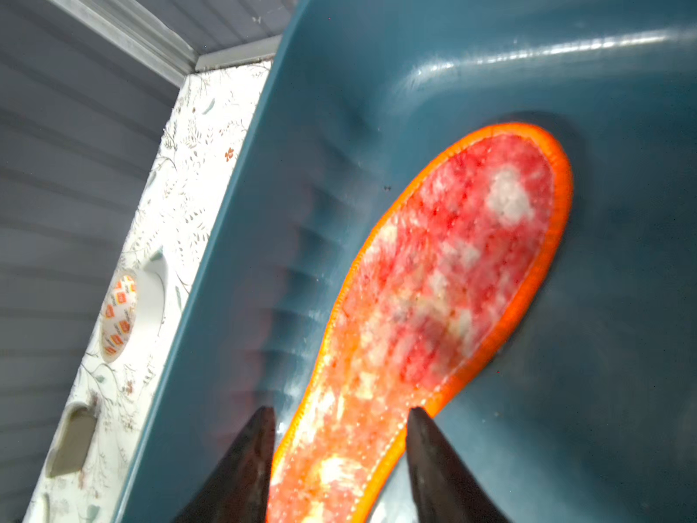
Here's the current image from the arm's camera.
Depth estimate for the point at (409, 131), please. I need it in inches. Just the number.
6

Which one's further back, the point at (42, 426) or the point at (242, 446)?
point at (42, 426)

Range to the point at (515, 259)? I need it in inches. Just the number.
4

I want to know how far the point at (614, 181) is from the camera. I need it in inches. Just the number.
4

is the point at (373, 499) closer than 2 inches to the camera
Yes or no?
no

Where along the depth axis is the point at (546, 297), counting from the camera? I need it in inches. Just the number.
4

